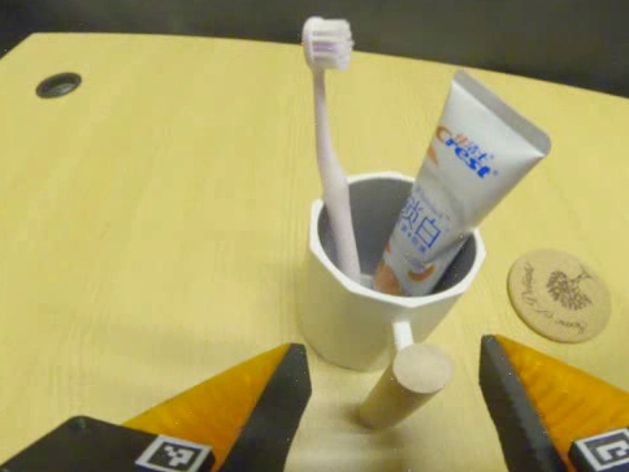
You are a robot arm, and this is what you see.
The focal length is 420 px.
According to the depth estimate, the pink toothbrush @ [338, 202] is 7.4 in from the camera.
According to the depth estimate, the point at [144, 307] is 10.8 in from the camera.
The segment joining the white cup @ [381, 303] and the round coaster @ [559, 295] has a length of 8.4 in.
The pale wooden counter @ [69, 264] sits 11.3 in from the camera.
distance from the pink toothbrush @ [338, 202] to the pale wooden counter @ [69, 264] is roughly 9.1 in
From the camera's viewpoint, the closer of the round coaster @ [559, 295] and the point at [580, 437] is the point at [580, 437].
